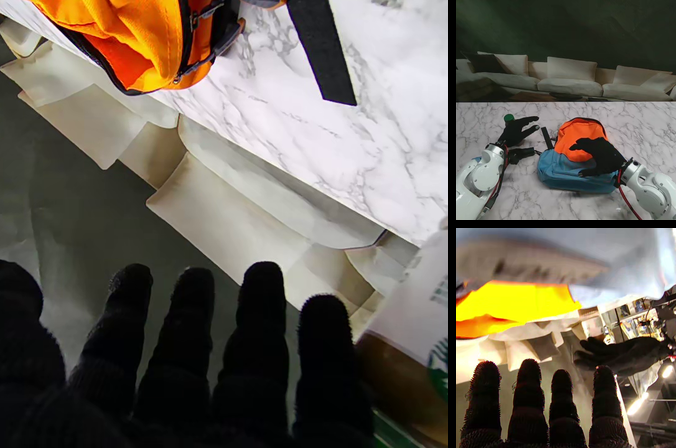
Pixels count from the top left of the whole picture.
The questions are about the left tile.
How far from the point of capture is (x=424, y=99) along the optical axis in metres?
0.21

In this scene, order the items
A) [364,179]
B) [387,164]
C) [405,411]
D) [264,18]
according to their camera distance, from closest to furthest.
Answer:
[405,411], [264,18], [387,164], [364,179]

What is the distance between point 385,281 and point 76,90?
2.511 ft

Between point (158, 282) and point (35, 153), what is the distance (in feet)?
1.40

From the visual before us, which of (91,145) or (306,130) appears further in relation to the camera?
(91,145)

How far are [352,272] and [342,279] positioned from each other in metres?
0.02

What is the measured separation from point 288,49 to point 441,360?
8.12 inches

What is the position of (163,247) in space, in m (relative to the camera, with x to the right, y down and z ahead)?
(-0.124, 0.047, 0.678)

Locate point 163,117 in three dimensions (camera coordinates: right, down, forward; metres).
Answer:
(-0.133, -0.231, 0.735)

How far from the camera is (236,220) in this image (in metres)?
0.68

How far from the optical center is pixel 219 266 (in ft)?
2.19

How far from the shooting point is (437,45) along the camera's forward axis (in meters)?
0.18

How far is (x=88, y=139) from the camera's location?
0.75 metres

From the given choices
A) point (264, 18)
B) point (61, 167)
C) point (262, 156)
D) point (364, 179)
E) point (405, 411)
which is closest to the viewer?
point (405, 411)

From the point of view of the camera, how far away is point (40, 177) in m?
0.71

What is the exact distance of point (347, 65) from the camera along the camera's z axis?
224mm

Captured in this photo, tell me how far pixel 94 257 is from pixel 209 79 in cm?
45.3

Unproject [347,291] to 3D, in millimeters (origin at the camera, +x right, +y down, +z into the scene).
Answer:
(205, 117, 628)

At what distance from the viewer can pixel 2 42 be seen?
838 mm

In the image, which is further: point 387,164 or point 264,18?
point 387,164

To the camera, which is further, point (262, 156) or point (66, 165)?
point (66, 165)

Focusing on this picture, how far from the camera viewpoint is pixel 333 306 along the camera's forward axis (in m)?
0.12

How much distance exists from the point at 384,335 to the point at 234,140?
1.239 feet
